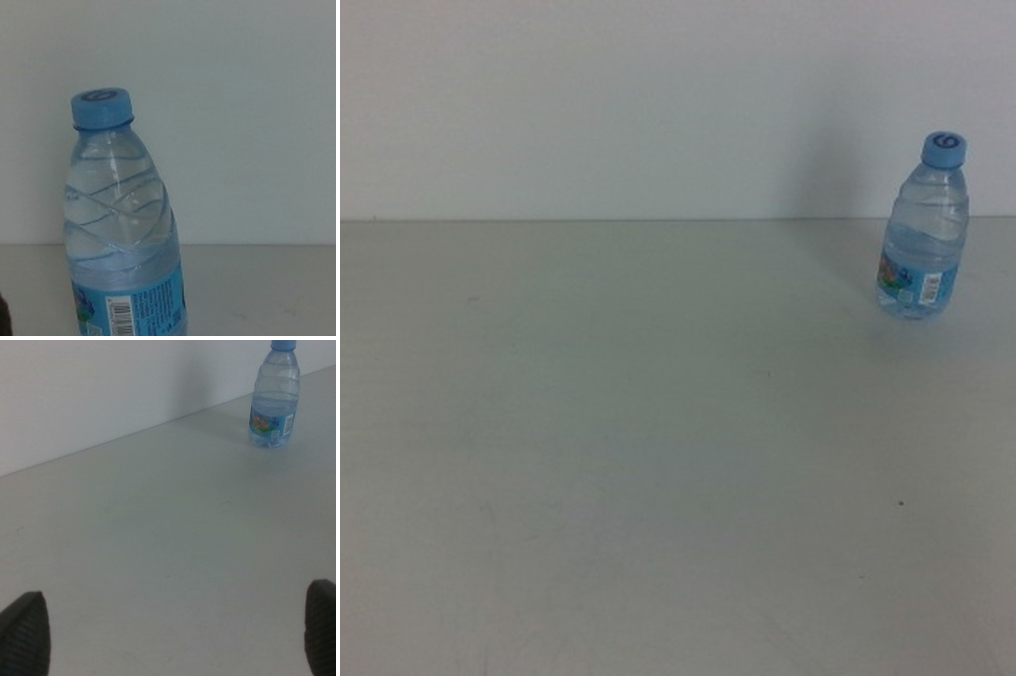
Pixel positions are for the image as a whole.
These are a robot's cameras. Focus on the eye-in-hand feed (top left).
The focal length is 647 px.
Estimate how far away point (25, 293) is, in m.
0.491
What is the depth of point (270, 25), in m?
0.448
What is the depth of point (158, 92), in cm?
48.0
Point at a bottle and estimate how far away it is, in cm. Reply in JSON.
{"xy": [125, 233], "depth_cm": 36.6}
